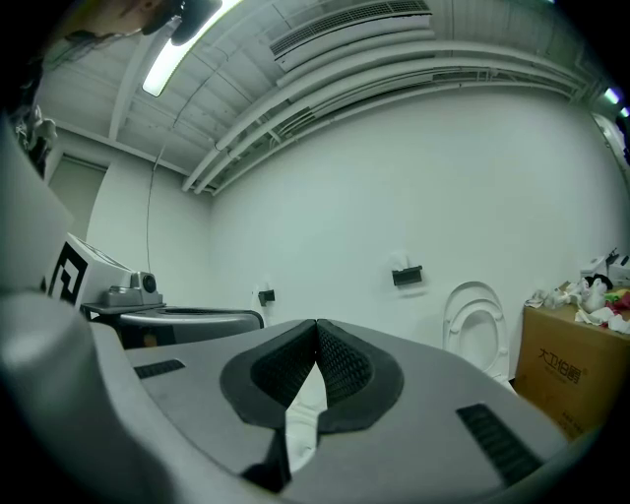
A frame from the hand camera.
<question>distance camera the black holder at [406, 277]
Report lengths in feet. Leave out the unit.</question>
<answer>2.8</answer>
<question>the spot at [226, 203] further than 3 feet from cam
(Y/N)</question>
<answer>Y.</answer>
<question>what depth is the white wall at [413, 178] at
Report lengths in feet. Leave out the unit.</question>
<answer>2.9</answer>
<question>Range to the spot at [274, 314] (feet)? Leave out the unit.</question>
<answer>4.2</answer>
<question>What's the depth to the spot at [368, 136] (feet)? Leave out the unit.</question>
<answer>3.5</answer>
<question>Tell me how far it is between the black holder at [406, 277] and the white wall at [413, 178]. Report lengths in feet. Leave out the unit.</question>
<answer>2.3</answer>
<question>What is the distance between the camera and the spot at [201, 200] (feet)? Leave out the unit.</question>
<answer>6.3</answer>
